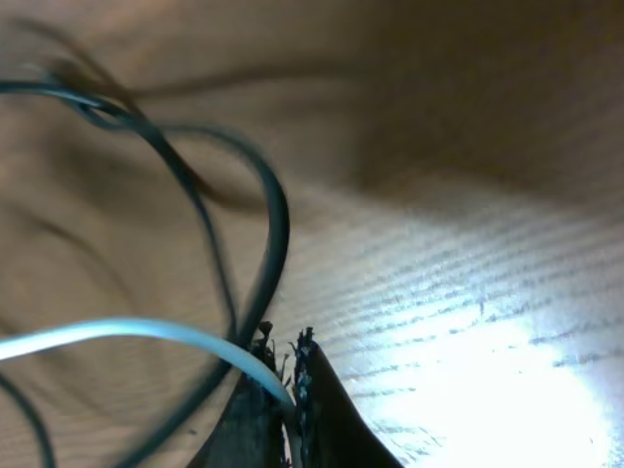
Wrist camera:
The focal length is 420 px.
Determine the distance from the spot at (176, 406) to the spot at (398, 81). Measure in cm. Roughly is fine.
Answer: My estimate is 17 cm.
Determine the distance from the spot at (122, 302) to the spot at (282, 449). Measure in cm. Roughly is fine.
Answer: My estimate is 15 cm.
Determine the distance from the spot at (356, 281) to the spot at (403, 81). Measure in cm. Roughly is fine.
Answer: My estimate is 7 cm.
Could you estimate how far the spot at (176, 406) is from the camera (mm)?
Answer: The depth is 193 mm.
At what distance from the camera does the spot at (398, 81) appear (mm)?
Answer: 135 mm from the camera.
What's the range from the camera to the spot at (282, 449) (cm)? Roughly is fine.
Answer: 6 cm or so.
